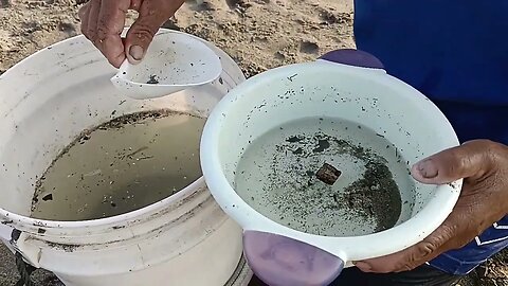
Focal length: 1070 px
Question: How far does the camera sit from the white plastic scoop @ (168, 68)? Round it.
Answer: Approximately 1.12 meters

